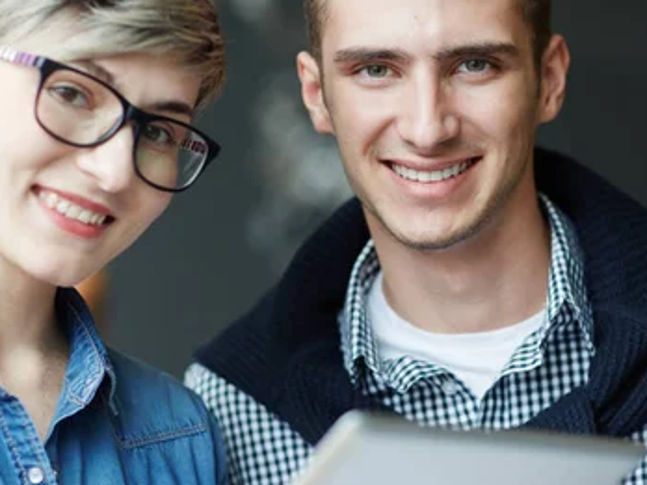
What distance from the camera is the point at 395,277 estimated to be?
226cm

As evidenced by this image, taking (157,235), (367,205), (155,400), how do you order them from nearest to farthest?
(155,400) < (367,205) < (157,235)

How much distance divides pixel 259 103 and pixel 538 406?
8.58 feet

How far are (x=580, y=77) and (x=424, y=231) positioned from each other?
2.66m

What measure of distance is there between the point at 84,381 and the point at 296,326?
2.08ft

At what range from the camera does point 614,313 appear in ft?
6.87

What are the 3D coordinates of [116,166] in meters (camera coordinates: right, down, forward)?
(-0.21, -0.08, 1.54)

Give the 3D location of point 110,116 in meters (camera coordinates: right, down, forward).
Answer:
(-0.21, -0.13, 1.54)

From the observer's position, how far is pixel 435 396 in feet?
7.07

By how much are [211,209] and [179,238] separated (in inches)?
5.2

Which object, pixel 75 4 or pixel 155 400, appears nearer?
pixel 75 4

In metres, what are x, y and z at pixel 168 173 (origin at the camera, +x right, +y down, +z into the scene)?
(-0.16, -0.07, 1.62)

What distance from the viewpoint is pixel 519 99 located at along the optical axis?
6.99 ft

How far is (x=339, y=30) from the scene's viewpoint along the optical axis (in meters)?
2.15

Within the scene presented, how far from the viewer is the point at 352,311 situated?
7.40 ft

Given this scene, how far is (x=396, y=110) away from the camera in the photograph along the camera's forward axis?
209cm

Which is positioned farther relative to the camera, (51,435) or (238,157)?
(238,157)

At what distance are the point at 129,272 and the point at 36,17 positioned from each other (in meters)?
3.02

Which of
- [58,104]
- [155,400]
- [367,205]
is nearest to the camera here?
[58,104]

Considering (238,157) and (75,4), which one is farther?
(238,157)

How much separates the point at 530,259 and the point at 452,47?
1.17ft

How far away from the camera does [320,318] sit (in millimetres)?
2309

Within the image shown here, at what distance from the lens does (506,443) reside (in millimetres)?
1199
